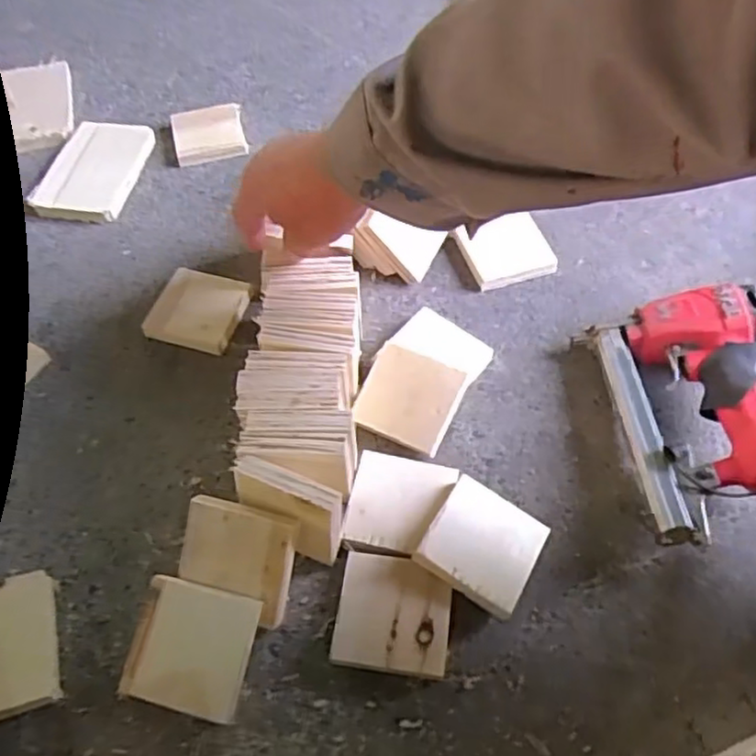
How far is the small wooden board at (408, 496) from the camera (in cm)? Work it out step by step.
Edge pixels: (360, 455), (459, 477)
Actual size ≈ 7.3 cm
Size in pixels = √((459 - 360)² + (477 - 455)²) = 101 px
Focal length ≈ 680 px
Distance = focal length · actual size / size in pixels = 680 · 7.3 / 101 = 49.1 cm
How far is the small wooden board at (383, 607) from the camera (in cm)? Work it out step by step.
Edge pixels: (337, 607), (449, 626)
Actual size ≈ 7.6 cm
Size in pixels = √((449 - 337)² + (626 - 607)²) = 114 px
Distance = focal length · actual size / size in pixels = 680 · 7.6 / 114 = 45.3 cm
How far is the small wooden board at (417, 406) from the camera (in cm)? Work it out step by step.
Edge pixels: (365, 378), (453, 418)
Actual size ≈ 7.5 cm
Size in pixels = √((453 - 365)² + (418 - 378)²) = 97 px
Distance = focal length · actual size / size in pixels = 680 · 7.5 / 97 = 52.6 cm
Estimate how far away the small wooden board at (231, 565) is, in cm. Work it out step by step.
Edge pixels: (281, 517), (260, 627)
Actual size ≈ 7.5 cm
Size in pixels = √((281 - 260)² + (627 - 517)²) = 112 px
Distance = focal length · actual size / size in pixels = 680 · 7.5 / 112 = 45.5 cm
